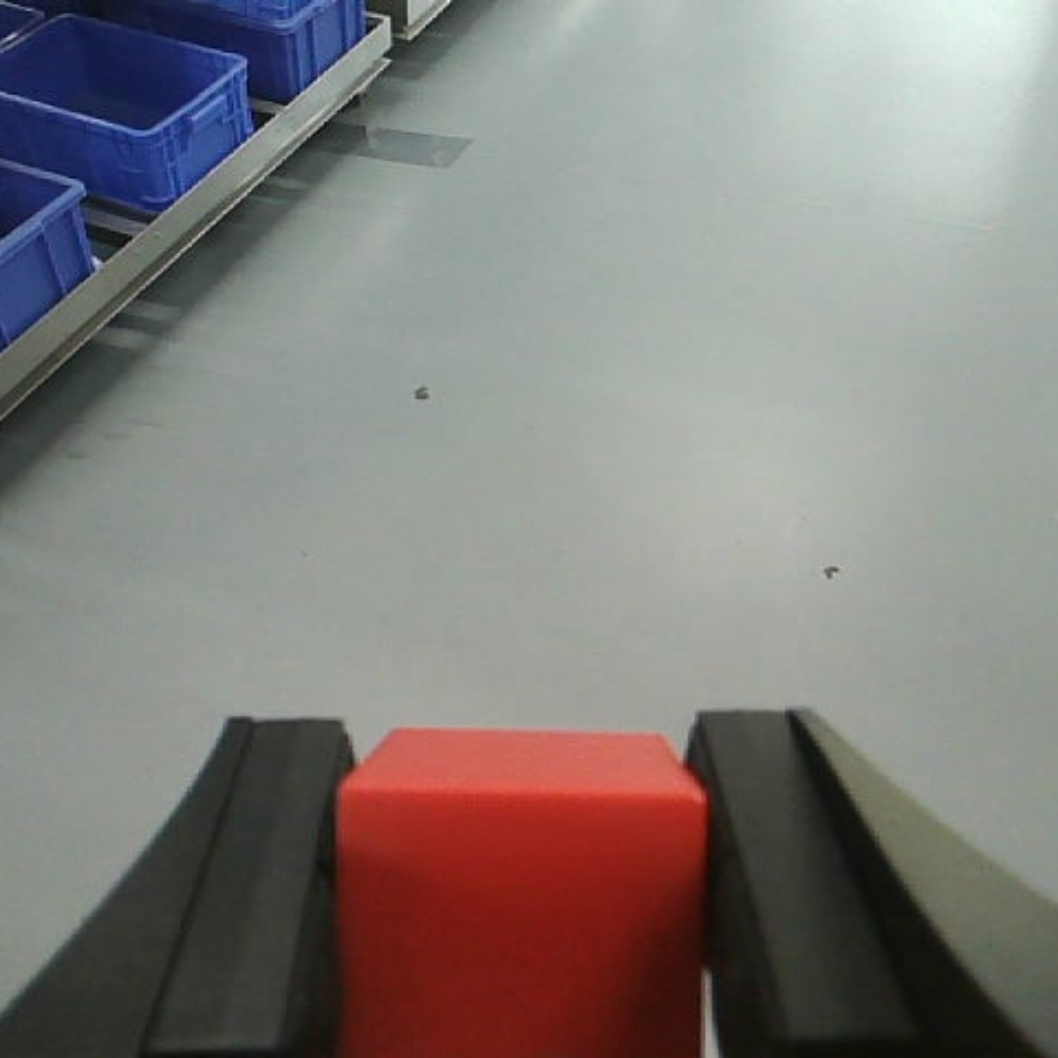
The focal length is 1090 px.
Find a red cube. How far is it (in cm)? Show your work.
Position in the image: (523, 869)
Edge pixels: (338, 893), (702, 893)
Size in the image = 702 - 338 = 364 px
Physical size ≈ 3.5 cm
Depth = focal length * physical size / size in the image = 1090 * 3.5 / 364 = 10.5 cm
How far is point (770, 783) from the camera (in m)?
0.109
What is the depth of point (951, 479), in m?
1.555
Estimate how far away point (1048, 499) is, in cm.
151.0
